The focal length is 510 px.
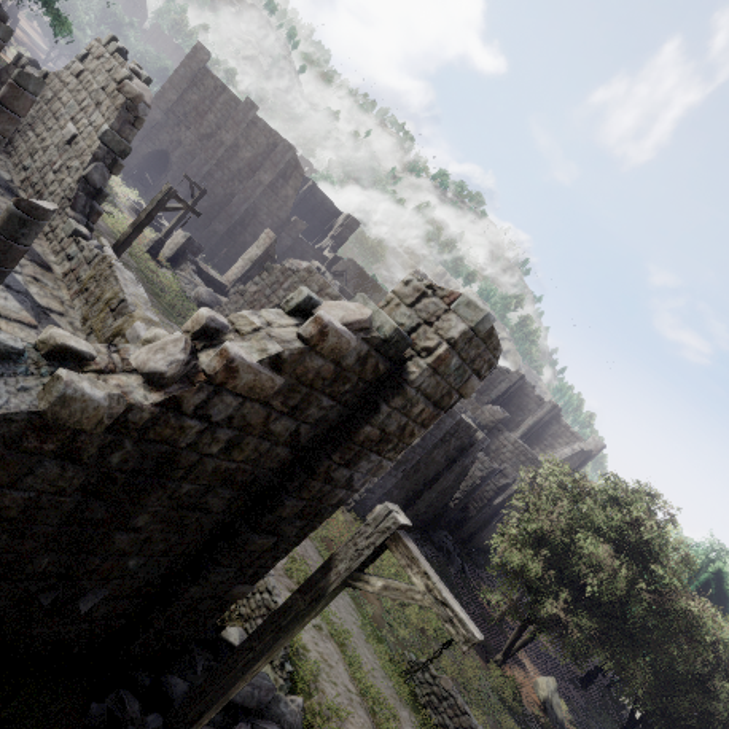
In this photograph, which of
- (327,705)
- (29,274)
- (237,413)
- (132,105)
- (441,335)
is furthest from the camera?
(132,105)

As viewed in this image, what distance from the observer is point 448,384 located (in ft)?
23.0

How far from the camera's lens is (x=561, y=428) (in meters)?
45.5

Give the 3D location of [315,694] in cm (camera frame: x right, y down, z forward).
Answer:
(-93, 642, 965)

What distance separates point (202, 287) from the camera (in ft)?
95.9

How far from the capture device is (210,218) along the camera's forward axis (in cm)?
4648

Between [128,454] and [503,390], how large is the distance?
150 ft

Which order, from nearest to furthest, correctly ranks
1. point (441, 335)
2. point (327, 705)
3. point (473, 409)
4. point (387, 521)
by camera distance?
point (387, 521)
point (441, 335)
point (327, 705)
point (473, 409)

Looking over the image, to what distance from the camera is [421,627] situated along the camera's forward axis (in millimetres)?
16424

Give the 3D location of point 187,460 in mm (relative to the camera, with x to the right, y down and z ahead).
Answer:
(-1887, 1040, 5465)

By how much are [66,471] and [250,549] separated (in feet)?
10.0

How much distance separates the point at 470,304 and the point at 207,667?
23.2 feet

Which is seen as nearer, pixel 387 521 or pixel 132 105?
pixel 387 521

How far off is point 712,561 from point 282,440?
33.3 meters

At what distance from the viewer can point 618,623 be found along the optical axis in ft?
53.9

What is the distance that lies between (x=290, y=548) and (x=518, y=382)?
43.8m

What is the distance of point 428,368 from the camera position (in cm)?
652

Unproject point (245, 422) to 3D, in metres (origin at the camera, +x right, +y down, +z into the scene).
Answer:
(-1.29, 0.65, 5.60)

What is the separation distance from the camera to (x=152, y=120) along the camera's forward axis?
4236 cm

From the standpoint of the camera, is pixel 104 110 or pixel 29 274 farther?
pixel 104 110

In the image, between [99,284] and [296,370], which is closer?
[296,370]

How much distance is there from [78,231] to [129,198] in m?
25.9

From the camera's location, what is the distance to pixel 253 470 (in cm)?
629
